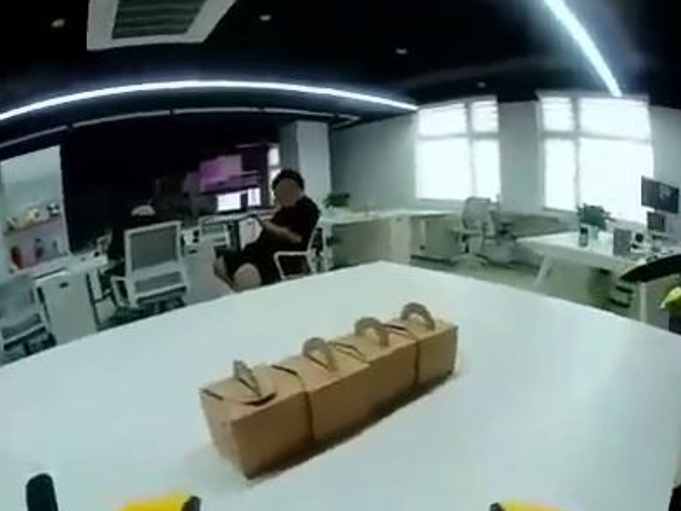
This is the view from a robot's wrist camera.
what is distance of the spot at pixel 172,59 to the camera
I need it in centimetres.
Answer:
291
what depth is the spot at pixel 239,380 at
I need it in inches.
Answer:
16
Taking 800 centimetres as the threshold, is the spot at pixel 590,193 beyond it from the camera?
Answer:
no
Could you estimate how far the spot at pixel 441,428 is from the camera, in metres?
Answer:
0.42
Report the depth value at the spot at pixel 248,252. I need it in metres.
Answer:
2.68
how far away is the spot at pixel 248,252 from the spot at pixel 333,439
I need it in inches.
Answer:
93
